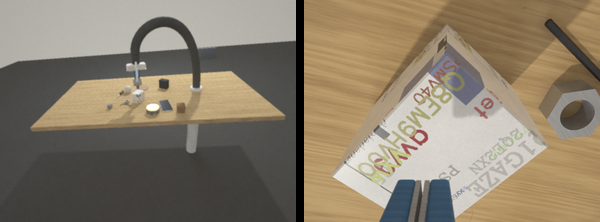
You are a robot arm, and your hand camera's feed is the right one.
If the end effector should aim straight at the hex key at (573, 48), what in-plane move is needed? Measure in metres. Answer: 0.08 right, 0.02 up
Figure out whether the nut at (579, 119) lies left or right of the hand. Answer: right
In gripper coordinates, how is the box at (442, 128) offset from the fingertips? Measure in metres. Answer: 0.00 right, 0.01 up, 0.03 forward
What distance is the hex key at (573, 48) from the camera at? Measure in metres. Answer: 0.15
